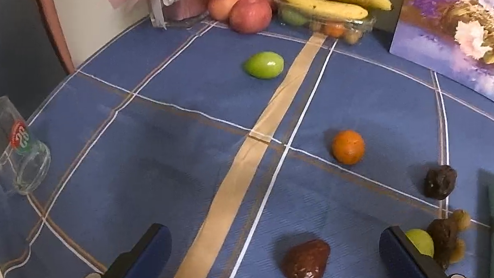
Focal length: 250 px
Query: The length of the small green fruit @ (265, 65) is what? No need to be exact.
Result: 5 cm
